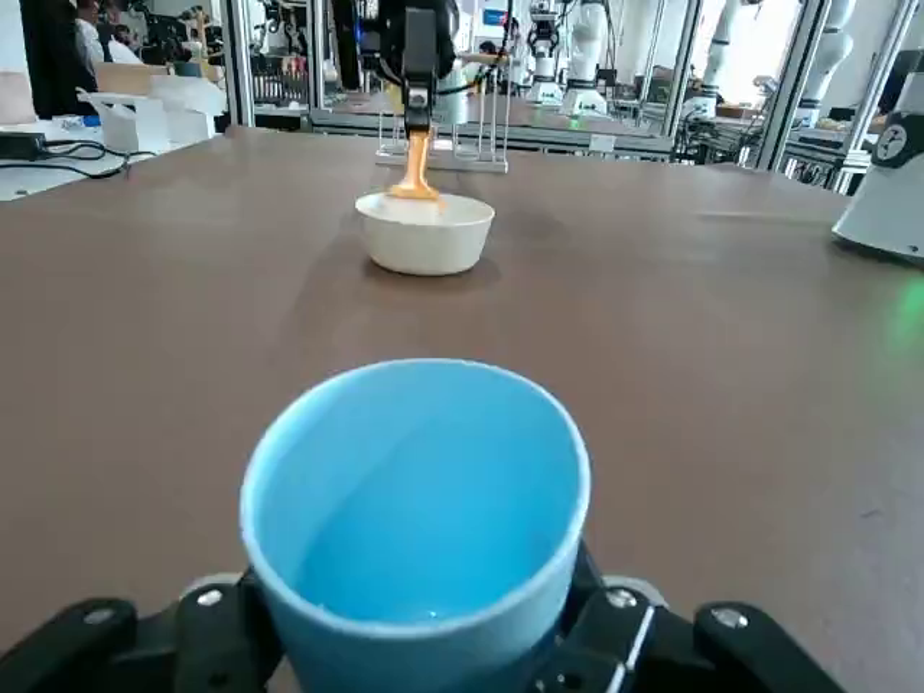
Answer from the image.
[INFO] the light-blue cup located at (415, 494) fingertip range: 1.4 centimetres
